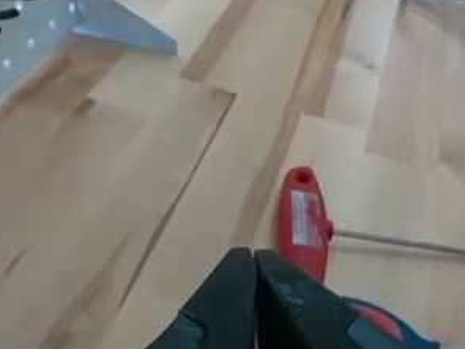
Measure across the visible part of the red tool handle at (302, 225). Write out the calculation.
Real span ≈ 2.6 cm
Edges: (278, 225), (331, 225)
Span in pixels = 331 - 278 = 53 px
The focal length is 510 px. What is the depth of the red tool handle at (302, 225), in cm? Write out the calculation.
Depth = focal length * real span / span in pixels = 510 * 2.6 / 53 = 25.0 cm
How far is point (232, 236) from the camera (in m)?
0.259
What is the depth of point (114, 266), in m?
0.242
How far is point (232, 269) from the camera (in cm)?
9.4
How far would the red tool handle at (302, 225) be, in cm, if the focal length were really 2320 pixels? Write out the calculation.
Depth = focal length * real span / span in pixels = 2320 * 2.6 / 53 = 113.8 cm
